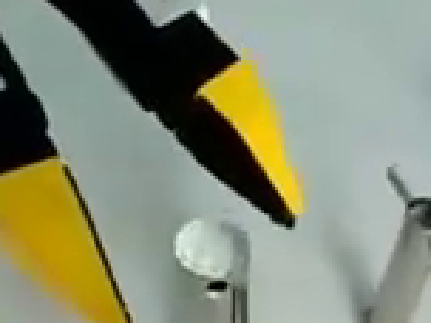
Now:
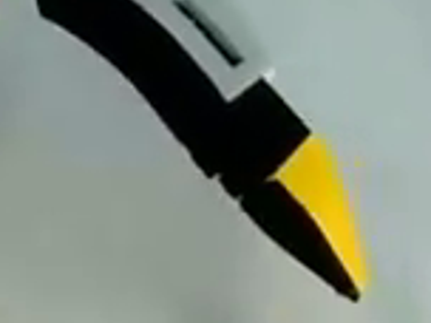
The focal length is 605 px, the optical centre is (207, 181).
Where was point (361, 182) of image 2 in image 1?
[282, 102]
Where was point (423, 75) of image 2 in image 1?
[331, 19]
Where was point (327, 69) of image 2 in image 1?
[247, 23]
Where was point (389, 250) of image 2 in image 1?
[310, 148]
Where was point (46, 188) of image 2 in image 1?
hidden
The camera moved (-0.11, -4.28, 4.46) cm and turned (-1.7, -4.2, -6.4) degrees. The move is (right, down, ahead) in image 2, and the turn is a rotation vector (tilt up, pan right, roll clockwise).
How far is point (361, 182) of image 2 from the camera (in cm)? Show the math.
Same point in image 1: (282, 102)
Lens distortion: small
Corrected for the turn = (282, 102) rotated by (1.7, 4.2, 6.4) degrees = (337, 94)
Disparity in y = 94 − 182 = -88 px
Pixels from centre = 94 − 181 = -87 px
Depth = (focal length × move down − pixels from centre × move ahead) ÷ disparity = (605 × (-4.28) − (-87) × 4.46) ÷ (-88) = (-2589.4 − (-388.02)) ÷ (-88) = -2201.38 ÷ (-88) = 25.0 cm
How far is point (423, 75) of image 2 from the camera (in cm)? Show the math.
Same point in image 1: (331, 19)
Lens distortion: too large to triangulate
Depth ≈ 30.0 cm
